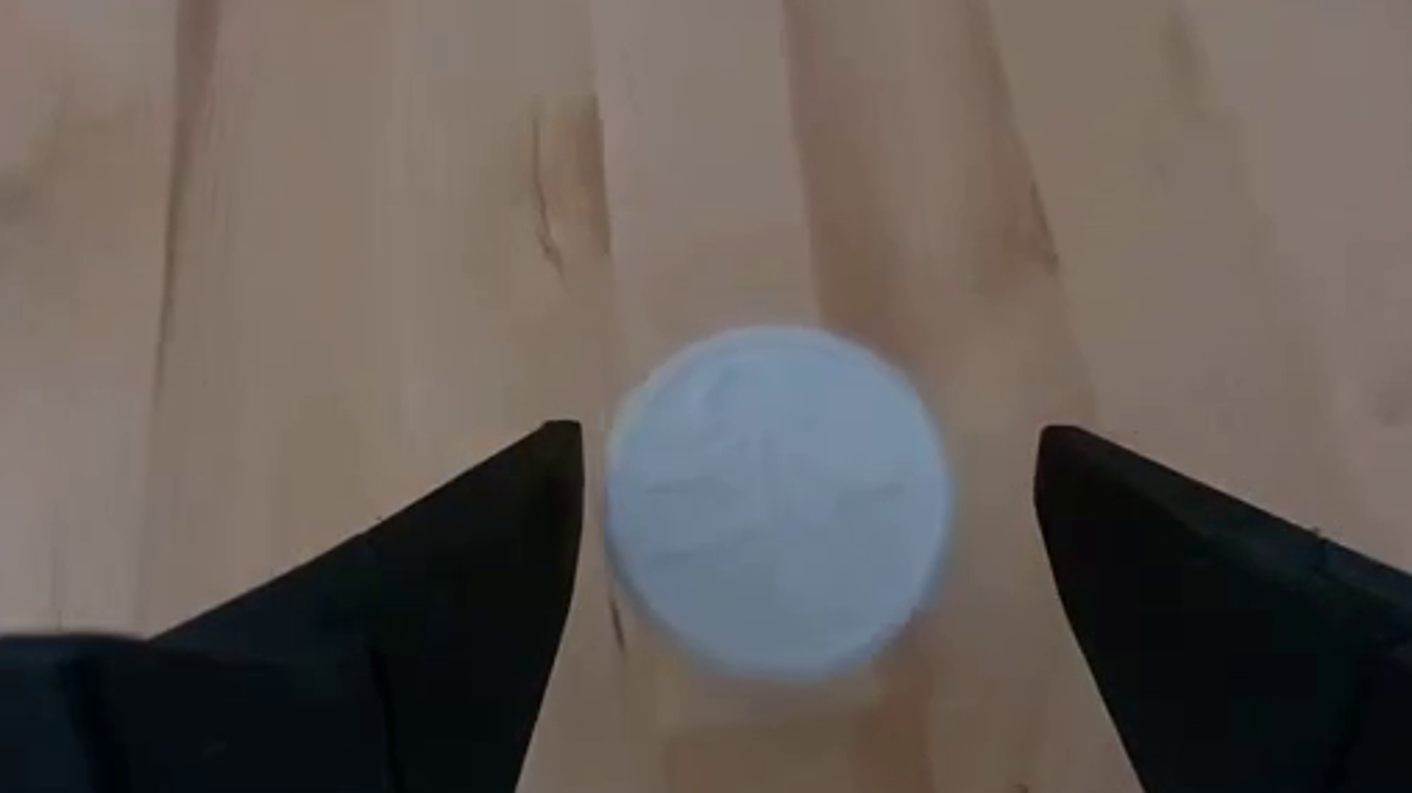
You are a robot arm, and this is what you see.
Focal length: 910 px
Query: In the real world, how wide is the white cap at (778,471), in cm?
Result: Approx. 3.6 centimeters.
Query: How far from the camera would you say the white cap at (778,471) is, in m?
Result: Approx. 0.096 meters.
